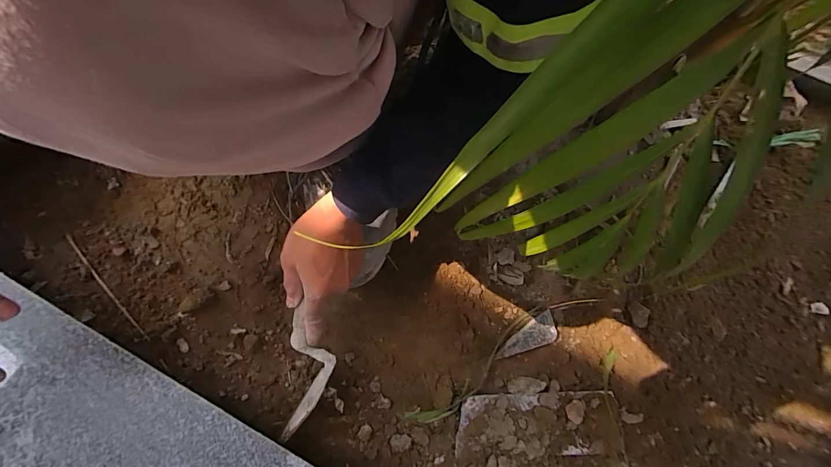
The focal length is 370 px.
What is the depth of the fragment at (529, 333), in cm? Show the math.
Edges: (496, 358), (555, 324)
Actual size ~ 9.0 cm
Size in the image = sqrt((555 - 496)**2 + (358 - 324)**2) = 68 px
Distance = focal length * actual size / size in the image = 370 * 9.0 / 68 = 49.0 cm
